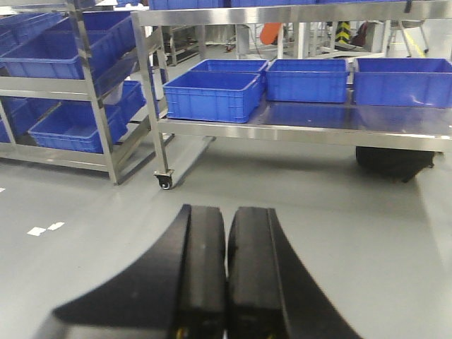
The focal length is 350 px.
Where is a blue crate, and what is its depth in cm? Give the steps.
Location: (311, 80)
Opposite edges: (267, 80), (346, 80)
Span in the image = 346 - 267 = 79 px
Real span ~ 37.8 cm
Distance from the camera = focal length * real span / span in the image = 350 * 37.8 / 79 = 167.5 cm
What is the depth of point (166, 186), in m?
1.787
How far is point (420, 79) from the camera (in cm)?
157.8
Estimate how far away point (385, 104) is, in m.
1.663
